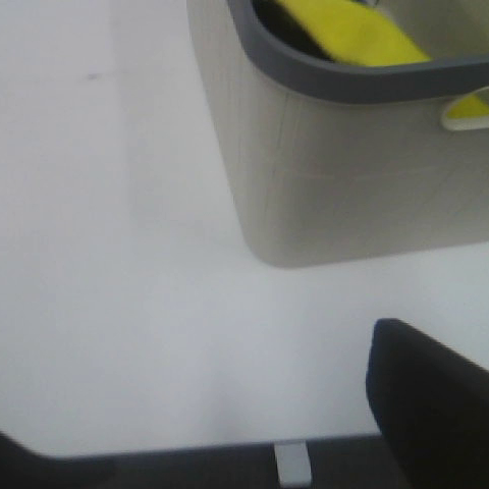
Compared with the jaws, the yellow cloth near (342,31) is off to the right.
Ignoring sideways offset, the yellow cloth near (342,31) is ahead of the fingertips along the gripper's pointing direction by 24.9 cm.
